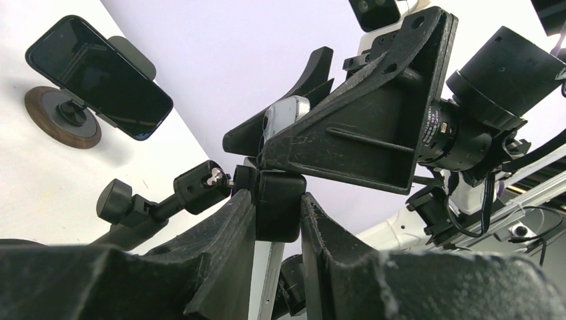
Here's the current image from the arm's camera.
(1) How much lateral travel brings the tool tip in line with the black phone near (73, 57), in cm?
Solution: left: 23.3 cm
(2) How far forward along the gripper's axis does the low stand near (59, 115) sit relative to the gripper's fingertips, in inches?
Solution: about 7.4 in
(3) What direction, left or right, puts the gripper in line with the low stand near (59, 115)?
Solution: left
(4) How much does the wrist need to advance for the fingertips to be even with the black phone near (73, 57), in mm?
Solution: about 206 mm
